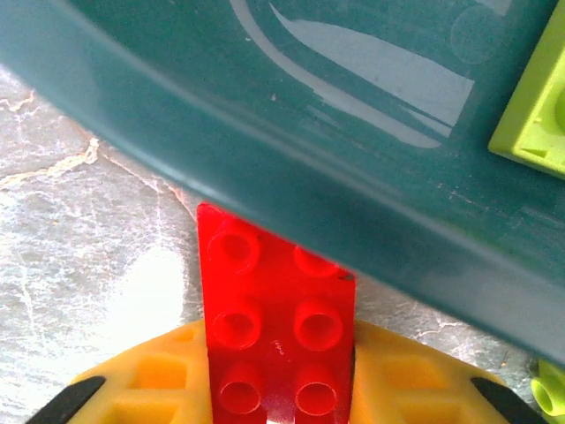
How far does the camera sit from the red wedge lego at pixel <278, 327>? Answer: 69 millimeters.
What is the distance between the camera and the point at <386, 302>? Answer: Close to 97 millimeters.
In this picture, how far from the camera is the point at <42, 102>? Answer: 84 millimeters.
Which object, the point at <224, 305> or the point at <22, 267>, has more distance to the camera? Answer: The farther one is the point at <22, 267>.
